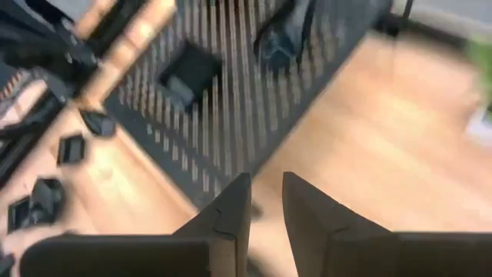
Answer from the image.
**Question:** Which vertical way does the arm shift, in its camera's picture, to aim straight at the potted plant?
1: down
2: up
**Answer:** 2

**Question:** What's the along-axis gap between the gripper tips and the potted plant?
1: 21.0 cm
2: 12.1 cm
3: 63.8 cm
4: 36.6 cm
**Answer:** 1

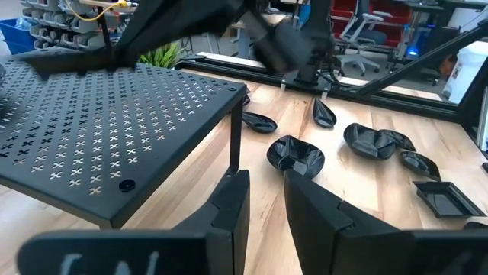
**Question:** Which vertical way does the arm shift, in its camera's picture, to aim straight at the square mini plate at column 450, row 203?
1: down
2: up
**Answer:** 1

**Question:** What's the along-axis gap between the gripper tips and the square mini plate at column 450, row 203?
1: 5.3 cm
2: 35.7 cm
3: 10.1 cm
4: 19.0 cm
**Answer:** 4

